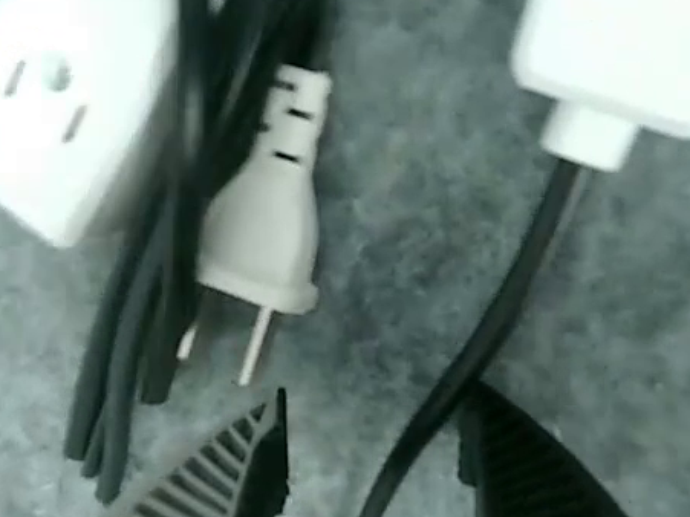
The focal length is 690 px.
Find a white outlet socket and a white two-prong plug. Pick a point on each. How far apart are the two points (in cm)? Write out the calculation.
White outlet socket: pixel (46, 98), depth ≈ 11.1 cm
White two-prong plug: pixel (260, 227), depth ≈ 11.8 cm
Difference in the image plane ≈ 3.9 cm
Depth difference = 11.8 - 11.1 = 0.7 cm
Total distance = sqrt(difference in the image plane^2 + depth difference^2) = sqrt(3.9^2 + 0.7^2) = 4.0 cm
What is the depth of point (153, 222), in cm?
12.2
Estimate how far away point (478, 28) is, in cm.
11.0
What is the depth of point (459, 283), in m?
0.12
